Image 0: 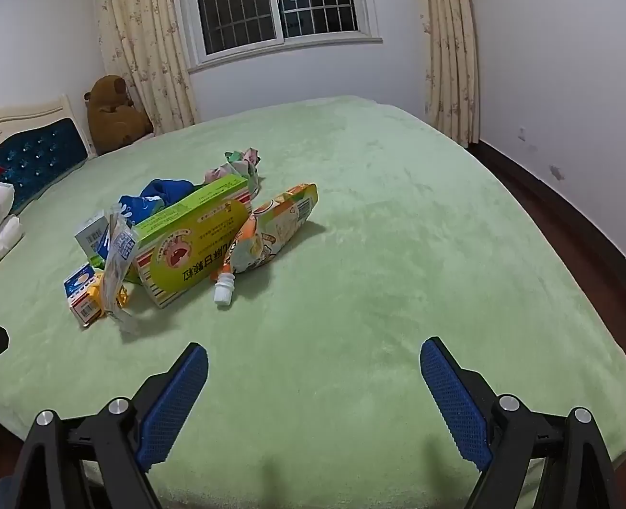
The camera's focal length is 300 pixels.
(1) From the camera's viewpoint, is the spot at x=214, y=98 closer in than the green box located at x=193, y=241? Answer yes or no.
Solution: no
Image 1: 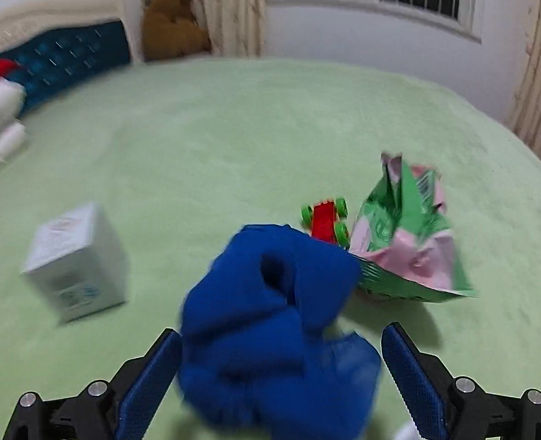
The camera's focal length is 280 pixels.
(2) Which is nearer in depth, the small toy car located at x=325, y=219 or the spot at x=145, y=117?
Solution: the small toy car located at x=325, y=219
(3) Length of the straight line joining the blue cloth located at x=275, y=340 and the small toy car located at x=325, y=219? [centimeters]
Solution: around 15.4 cm
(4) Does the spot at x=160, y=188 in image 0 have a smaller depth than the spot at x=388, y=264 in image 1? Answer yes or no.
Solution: no
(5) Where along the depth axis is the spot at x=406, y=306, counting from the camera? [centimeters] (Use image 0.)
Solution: around 22.5 cm
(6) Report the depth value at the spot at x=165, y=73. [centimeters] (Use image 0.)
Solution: around 179.3 cm
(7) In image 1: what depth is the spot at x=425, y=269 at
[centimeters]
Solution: around 14.5 cm
